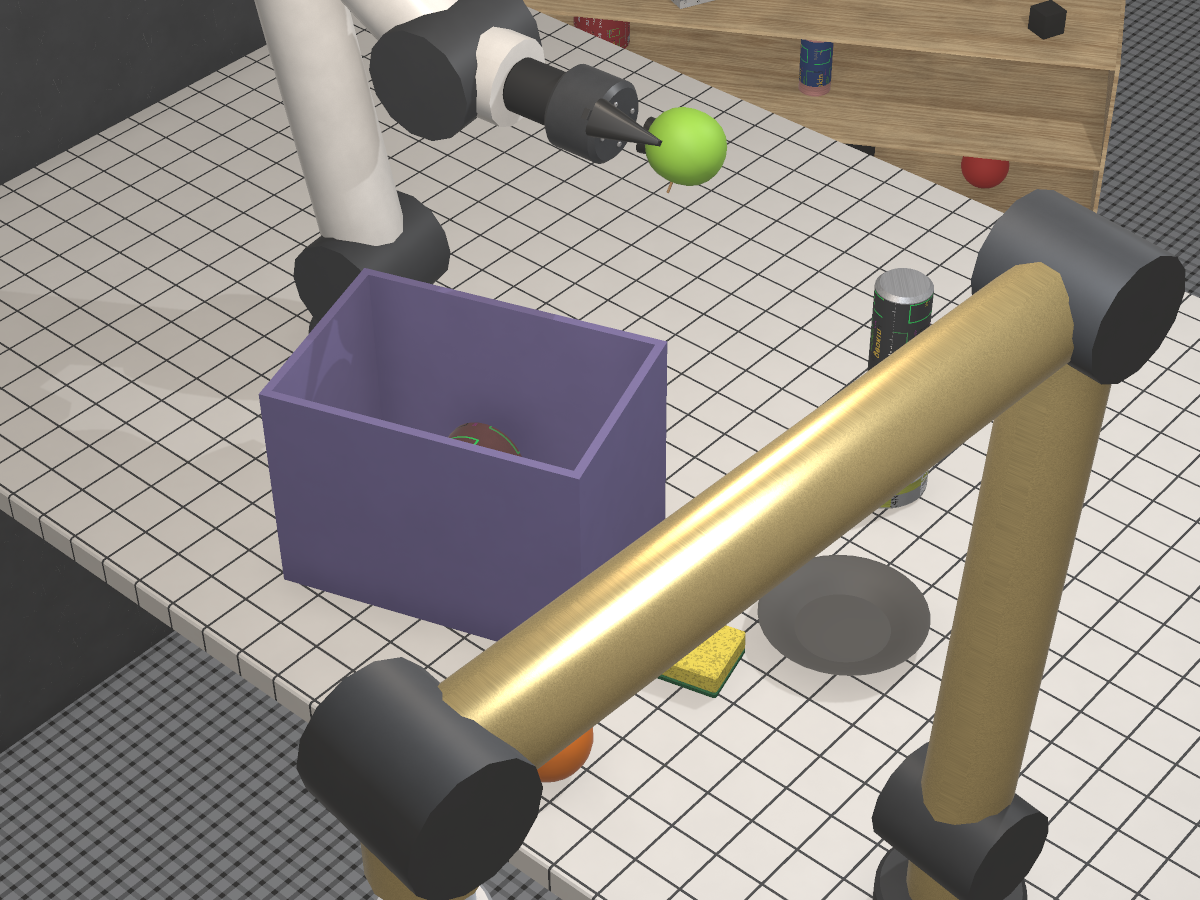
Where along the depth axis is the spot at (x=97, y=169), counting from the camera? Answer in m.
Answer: 2.63
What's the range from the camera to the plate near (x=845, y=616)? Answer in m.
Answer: 2.05
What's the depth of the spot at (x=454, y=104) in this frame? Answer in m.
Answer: 2.02
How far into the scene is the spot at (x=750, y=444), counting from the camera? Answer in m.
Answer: 2.24
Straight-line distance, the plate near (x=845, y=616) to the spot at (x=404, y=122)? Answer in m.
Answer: 0.60
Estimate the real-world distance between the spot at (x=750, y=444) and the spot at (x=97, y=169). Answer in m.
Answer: 0.89
